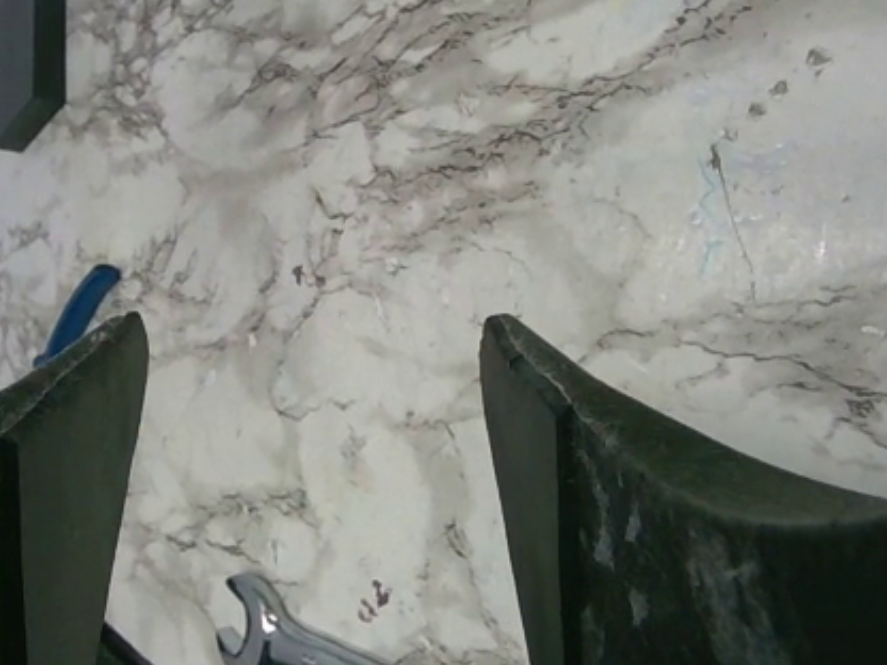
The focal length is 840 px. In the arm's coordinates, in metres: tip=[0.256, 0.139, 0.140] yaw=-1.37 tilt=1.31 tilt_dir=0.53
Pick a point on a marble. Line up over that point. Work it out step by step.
Marble: at (595, 24)
Going straight down, the gripper lands at: (692, 371)
Error right in the picture ≈ -0.015 m
Error up in the picture ≈ 0.110 m
Picture right, in the arm's axes = (cos(yaw), sin(yaw)) = (cos(-1.37), sin(-1.37)) = (0.199, -0.980)
Picture up, in the arm's axes = (-sin(yaw), cos(yaw)) = (0.980, 0.199)
Move = error right · picture right + error up · picture up = -0.015 · (0.199, -0.980) + 0.110 · (0.980, 0.199) = (0.105, 0.037) m
Goal = tip + move = (0.256, 0.139) + (0.105, 0.037) = (0.361, 0.176) m
Length of the move = √(0.105² + 0.037²) = 0.111 m
Lined up before the move (within 0.02 m)? 0.111 ≥ 0.02, so no
